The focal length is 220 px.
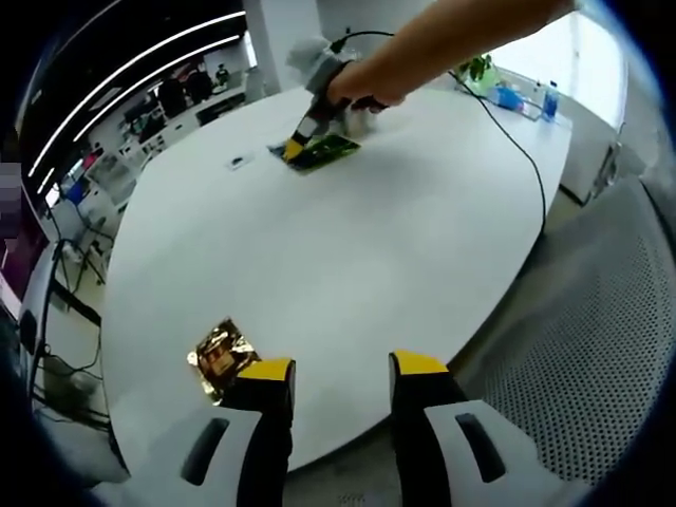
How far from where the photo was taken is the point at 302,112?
1.779 ft

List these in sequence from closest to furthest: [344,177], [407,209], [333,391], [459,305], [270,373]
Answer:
[270,373] → [333,391] → [459,305] → [407,209] → [344,177]

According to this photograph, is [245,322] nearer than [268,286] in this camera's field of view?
Yes

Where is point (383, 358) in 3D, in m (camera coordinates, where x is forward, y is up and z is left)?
(0.152, -0.078, -0.031)

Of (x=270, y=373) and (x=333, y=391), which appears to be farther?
(x=333, y=391)

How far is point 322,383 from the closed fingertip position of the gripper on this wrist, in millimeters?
52

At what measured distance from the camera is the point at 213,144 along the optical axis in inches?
20.23

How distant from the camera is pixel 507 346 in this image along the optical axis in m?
0.137

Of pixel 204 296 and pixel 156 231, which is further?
pixel 156 231

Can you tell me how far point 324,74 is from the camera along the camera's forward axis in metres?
0.211

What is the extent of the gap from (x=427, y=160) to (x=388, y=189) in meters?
0.104

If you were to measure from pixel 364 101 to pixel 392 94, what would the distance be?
0.230ft

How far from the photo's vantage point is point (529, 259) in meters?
0.183

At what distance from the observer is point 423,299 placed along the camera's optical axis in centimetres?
17.7

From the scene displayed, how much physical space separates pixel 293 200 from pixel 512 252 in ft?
0.886

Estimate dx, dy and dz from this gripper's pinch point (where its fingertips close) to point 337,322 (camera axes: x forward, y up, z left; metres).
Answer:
(0.050, -0.005, 0.001)

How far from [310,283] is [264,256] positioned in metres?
0.064

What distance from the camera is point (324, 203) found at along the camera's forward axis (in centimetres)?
26.5

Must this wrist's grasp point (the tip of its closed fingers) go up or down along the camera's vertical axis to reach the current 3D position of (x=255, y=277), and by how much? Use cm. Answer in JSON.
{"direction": "up", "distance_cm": 2.7}

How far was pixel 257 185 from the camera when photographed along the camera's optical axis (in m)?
0.316

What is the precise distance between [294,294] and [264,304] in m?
0.030

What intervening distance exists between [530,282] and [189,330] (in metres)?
0.349

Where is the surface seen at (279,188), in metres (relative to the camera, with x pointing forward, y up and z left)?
(0.300, 0.092, 0.089)

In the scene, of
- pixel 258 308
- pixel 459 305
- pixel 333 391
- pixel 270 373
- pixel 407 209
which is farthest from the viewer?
pixel 407 209

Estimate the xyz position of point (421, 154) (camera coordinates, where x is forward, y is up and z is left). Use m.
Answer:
(0.318, 0.158, -0.128)

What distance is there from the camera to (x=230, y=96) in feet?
5.723

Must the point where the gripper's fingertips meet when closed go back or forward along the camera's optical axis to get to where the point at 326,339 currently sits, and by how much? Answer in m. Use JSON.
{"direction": "forward", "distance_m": 0.042}
